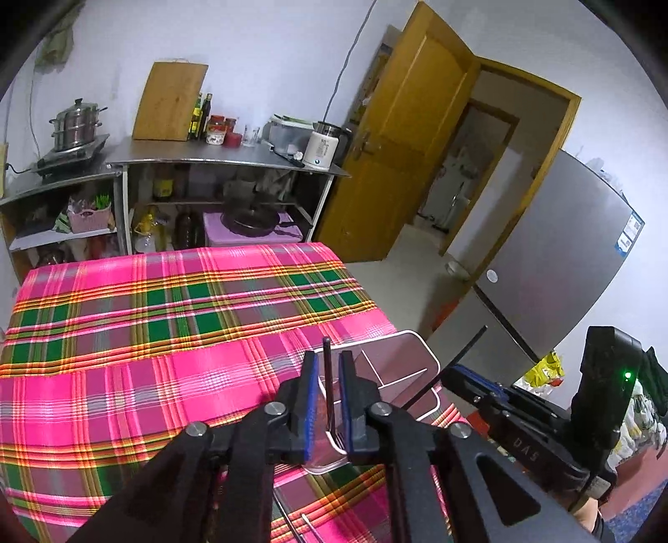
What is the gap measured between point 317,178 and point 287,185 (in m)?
0.188

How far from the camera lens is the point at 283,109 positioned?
1233mm

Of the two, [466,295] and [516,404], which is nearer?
[516,404]

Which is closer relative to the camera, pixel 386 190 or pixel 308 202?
pixel 308 202

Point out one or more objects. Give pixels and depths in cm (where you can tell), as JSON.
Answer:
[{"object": "white kettle", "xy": [321, 145], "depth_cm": 109.6}, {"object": "wooden cutting board", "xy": [168, 102], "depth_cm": 82.7}, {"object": "grey refrigerator", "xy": [555, 258]}, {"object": "yellow door", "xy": [401, 145], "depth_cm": 142.6}, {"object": "stacked steamer pot", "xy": [75, 125]}]

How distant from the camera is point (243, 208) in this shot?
1310 millimetres

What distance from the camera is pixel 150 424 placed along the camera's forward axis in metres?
0.221

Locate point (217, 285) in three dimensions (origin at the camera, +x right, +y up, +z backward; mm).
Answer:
(-206, 12, -432)

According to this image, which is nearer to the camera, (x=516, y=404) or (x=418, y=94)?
(x=516, y=404)

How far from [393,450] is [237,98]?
5.186 ft

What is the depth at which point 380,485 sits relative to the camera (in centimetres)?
26.5

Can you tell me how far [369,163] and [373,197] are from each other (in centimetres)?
27.8

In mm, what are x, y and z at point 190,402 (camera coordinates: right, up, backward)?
(-177, -139, -267)

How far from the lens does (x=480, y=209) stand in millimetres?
2473

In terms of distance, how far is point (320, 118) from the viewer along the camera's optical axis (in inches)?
55.09

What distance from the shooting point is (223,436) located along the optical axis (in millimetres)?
67

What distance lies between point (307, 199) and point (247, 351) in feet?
4.452

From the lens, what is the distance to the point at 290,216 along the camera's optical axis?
1571 millimetres
